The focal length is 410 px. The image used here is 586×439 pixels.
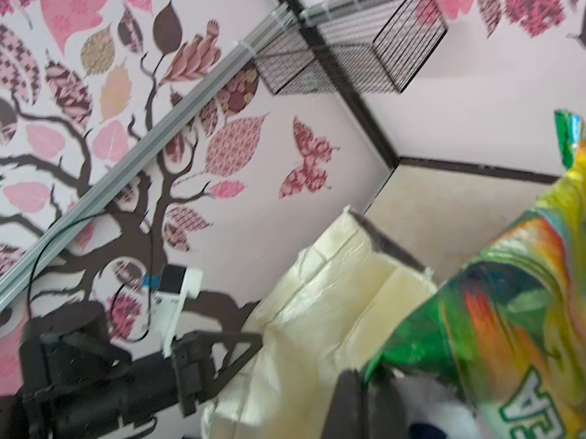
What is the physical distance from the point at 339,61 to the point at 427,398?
85.2 centimetres

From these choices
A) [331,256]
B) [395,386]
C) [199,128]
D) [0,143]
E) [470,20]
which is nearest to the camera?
[395,386]

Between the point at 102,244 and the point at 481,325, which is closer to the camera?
the point at 481,325

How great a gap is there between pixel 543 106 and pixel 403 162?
0.422 meters

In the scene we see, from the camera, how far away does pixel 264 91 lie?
87.6 centimetres

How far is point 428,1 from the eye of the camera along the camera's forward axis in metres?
0.587

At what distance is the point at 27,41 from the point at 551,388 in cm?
79.8

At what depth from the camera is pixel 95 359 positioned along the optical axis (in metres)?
0.459

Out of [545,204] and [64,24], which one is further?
[64,24]

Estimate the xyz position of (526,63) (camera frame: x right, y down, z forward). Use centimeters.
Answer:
(37.5, -23.4, 59.0)

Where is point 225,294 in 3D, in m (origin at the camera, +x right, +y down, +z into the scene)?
(-0.131, 0.137, 0.925)

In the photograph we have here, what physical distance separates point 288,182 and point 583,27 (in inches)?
25.07

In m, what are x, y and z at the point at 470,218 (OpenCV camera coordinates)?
(0.347, -0.003, 0.772)

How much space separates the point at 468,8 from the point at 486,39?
0.058 m

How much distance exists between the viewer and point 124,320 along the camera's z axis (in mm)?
838

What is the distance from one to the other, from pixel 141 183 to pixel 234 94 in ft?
0.773

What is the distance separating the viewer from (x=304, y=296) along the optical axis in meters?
0.561

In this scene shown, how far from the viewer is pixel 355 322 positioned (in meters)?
0.615

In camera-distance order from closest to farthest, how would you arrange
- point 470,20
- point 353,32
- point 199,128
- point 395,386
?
1. point 395,386
2. point 470,20
3. point 353,32
4. point 199,128

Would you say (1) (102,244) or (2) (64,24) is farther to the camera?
(1) (102,244)

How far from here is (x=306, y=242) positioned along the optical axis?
1.002m

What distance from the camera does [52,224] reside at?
747mm

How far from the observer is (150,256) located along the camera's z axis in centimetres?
83.7
